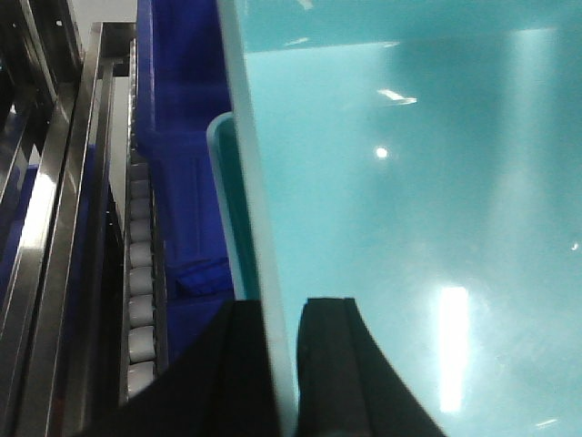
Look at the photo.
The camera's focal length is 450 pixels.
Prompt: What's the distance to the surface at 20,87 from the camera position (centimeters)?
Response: 71.8 cm

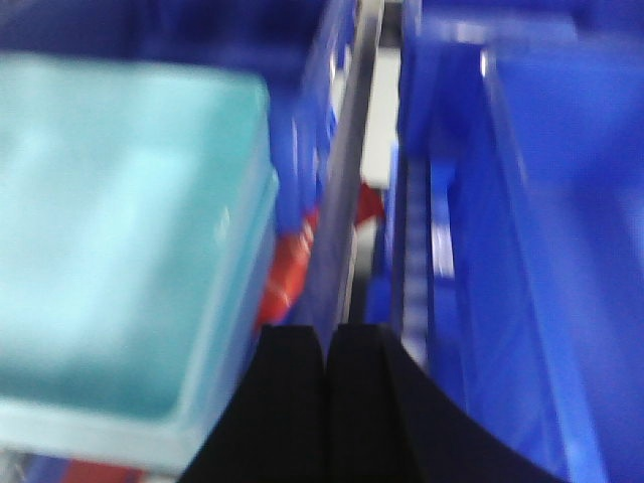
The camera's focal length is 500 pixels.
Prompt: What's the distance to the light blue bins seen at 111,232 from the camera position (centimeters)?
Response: 40.4 cm

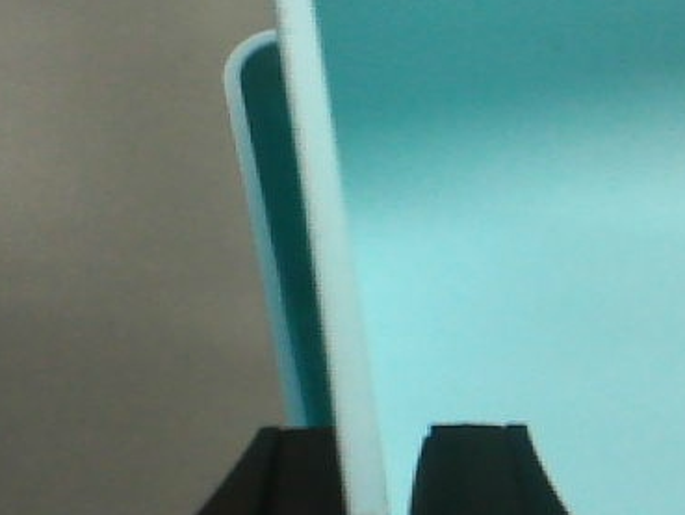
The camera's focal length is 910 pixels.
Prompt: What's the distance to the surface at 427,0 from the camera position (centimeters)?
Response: 21.7 cm

